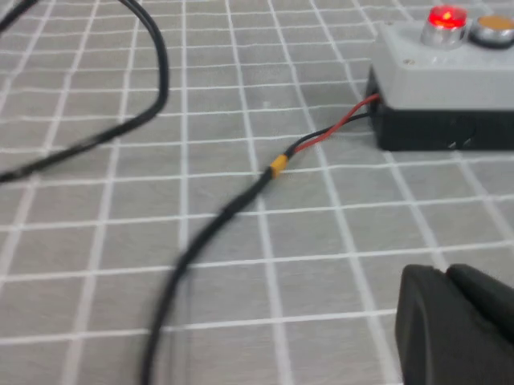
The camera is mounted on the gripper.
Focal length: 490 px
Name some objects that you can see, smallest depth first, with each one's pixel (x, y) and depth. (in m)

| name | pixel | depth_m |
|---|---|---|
| black cable | [165, 302] | 0.249 |
| gray control box | [410, 74] | 0.308 |
| black cable | [86, 144] | 0.324 |

